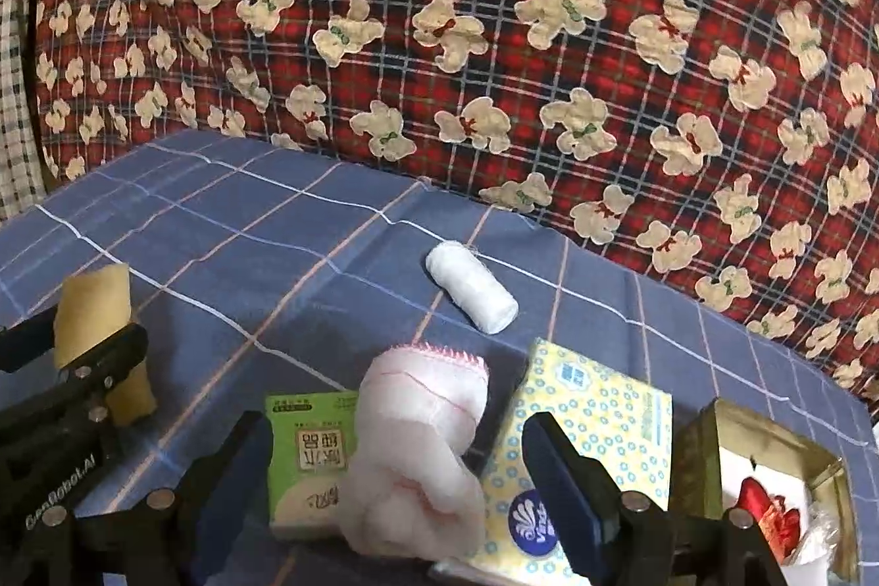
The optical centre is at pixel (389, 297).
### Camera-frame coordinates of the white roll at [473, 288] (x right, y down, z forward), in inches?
(2.2, -0.6, 11.1)

